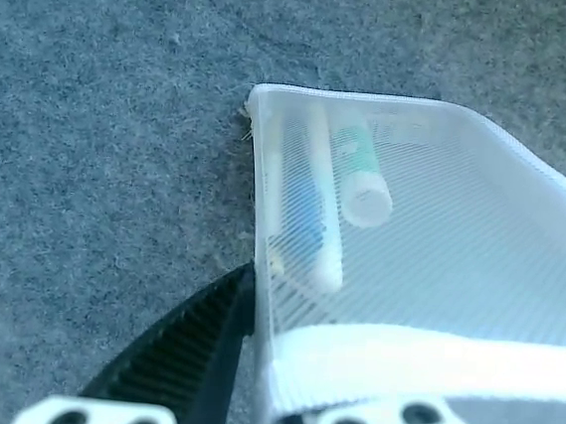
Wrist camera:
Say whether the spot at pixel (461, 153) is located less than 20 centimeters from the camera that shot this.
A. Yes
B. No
B.
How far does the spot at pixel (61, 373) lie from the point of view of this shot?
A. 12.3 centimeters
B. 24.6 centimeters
B.
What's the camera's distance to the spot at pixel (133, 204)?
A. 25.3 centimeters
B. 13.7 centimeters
A.
